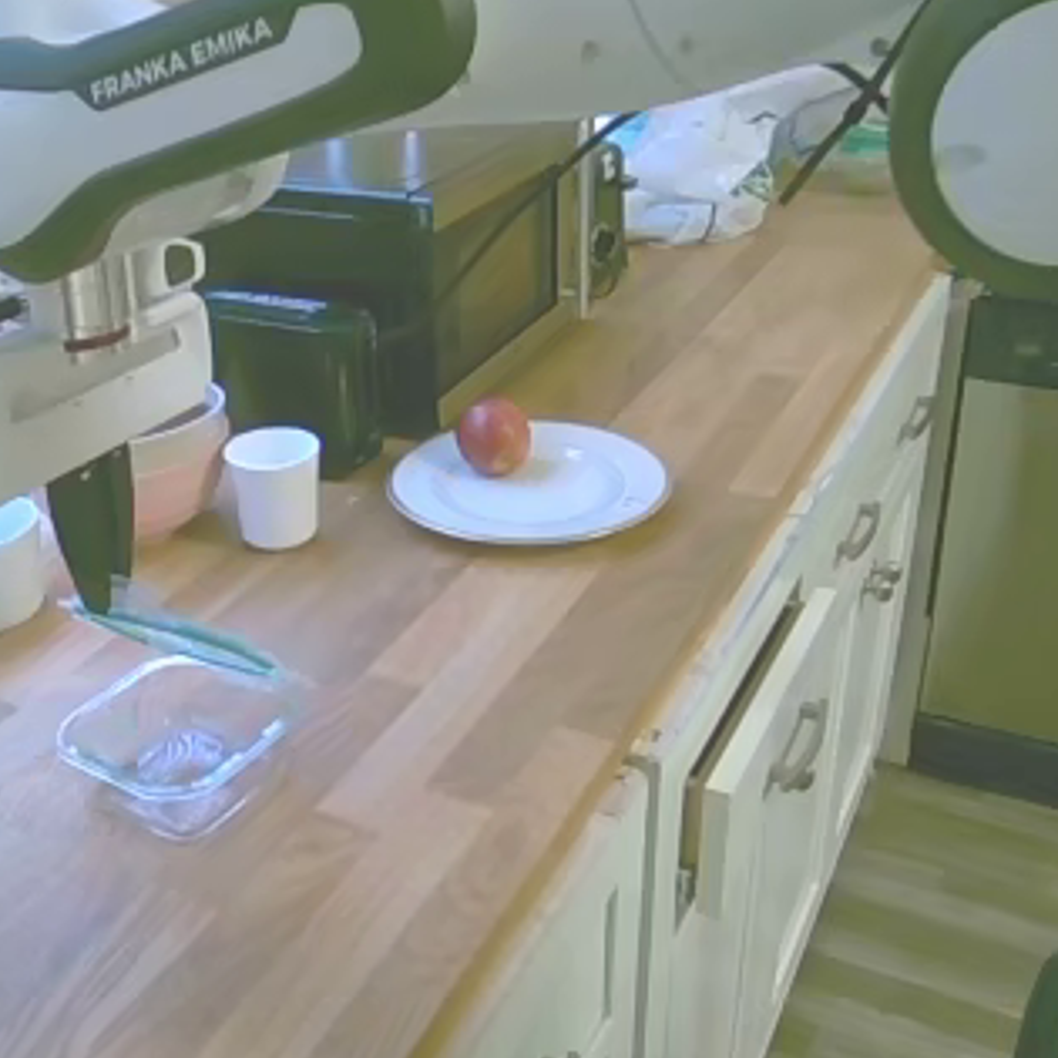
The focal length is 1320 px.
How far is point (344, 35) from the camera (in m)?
0.45
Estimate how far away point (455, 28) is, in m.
0.44
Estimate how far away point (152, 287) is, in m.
0.71
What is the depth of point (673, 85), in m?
0.47
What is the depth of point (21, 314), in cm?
67.3
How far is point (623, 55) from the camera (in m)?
0.45
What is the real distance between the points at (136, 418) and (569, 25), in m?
0.38
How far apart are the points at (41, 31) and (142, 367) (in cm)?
19.4
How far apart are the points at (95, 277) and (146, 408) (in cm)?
10.6
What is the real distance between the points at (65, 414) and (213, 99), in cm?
26.1
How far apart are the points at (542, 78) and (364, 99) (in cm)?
6.3
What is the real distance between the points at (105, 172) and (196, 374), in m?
0.28
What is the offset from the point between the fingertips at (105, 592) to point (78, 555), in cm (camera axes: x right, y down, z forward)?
-1.2, -2.3, -2.1
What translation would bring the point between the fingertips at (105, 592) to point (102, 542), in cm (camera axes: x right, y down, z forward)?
0.3, -3.0, -2.9
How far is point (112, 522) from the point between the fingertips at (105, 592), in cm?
4.8
